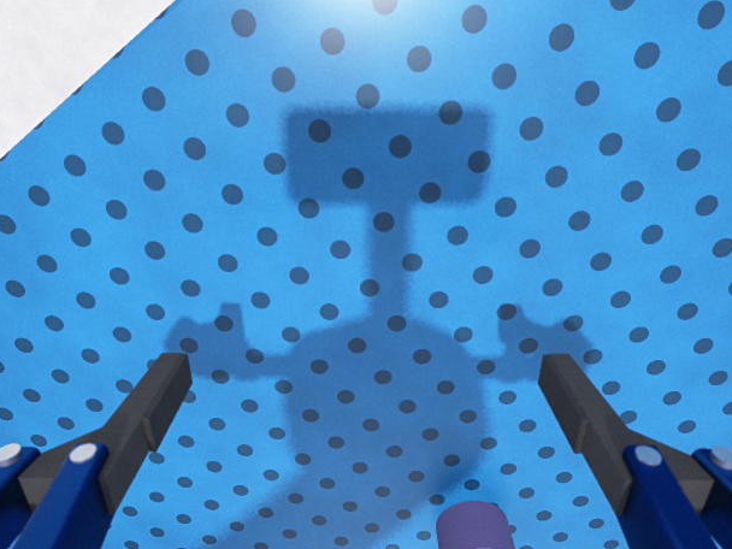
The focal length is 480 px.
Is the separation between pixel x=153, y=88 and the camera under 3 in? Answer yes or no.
No

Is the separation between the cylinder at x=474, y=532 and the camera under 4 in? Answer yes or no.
No

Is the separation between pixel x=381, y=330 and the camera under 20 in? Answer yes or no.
Yes

